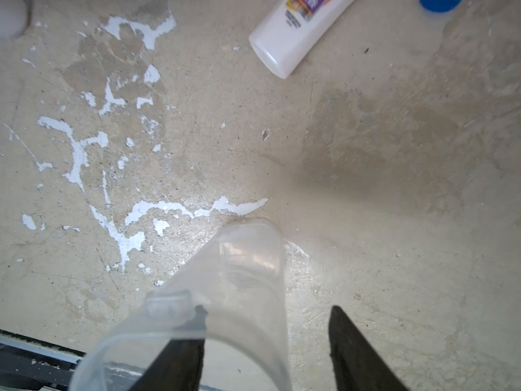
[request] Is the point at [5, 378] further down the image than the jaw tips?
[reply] Yes.
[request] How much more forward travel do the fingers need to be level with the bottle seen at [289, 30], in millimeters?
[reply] Roughly 126 millimeters.
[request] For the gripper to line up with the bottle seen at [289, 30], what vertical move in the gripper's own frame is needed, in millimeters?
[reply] Should be 116 millimeters up.
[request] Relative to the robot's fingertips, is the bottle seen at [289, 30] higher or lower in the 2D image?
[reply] In the 2D image, the bottle seen at [289, 30] appears higher than the robot's fingertips.
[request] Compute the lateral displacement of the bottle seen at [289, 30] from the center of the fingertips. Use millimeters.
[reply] For the bottle seen at [289, 30]: 16 millimeters right.
